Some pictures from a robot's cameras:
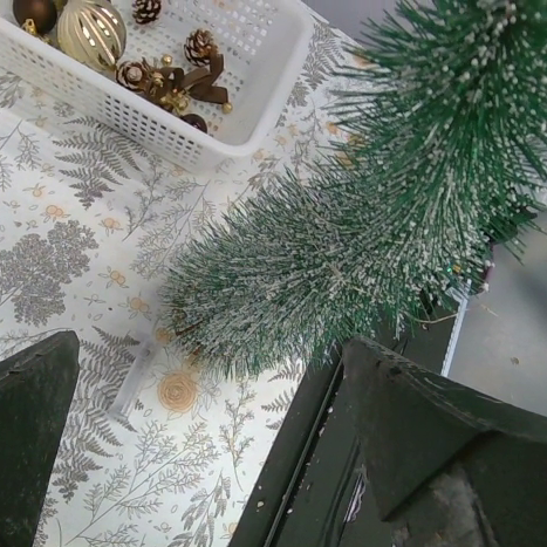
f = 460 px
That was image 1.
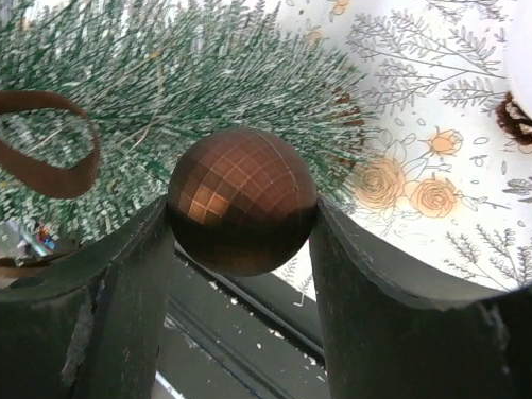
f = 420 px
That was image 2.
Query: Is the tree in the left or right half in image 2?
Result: Left.
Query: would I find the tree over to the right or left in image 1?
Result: Right.
